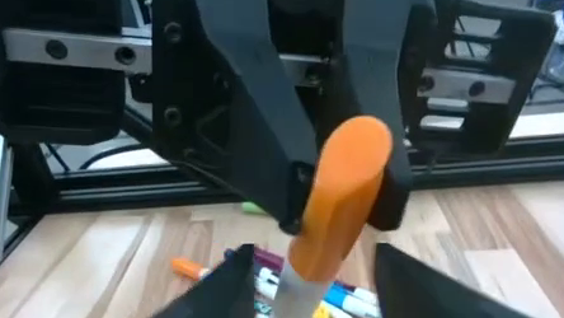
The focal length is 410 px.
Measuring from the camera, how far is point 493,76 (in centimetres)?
15.1

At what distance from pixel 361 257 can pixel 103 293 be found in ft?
0.760

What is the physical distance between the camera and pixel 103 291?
1.168 feet

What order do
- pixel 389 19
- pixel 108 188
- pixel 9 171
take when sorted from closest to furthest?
pixel 389 19
pixel 9 171
pixel 108 188

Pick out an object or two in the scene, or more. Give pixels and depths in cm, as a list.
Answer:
- orange-capped white marker (328, 215): 7.0 cm
- orange cap (311, 247): 7.7 cm

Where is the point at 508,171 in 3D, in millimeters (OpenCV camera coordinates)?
(243, 13, 443)

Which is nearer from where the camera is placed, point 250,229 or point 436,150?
point 436,150

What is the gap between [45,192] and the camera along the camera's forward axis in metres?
0.476

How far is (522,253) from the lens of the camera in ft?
1.148

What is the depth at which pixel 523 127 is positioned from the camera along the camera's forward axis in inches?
21.86

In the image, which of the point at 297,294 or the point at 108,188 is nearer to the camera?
the point at 297,294

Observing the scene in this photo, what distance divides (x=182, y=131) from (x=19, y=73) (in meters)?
0.056

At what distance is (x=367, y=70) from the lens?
104 millimetres

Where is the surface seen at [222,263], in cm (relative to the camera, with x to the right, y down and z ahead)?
(-1.3, 2.4, 9.2)

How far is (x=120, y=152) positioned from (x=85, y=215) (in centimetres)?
14.0

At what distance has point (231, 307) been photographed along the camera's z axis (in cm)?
7.1

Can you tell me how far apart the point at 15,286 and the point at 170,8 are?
37.5 centimetres

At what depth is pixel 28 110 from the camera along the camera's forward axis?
5.34 inches
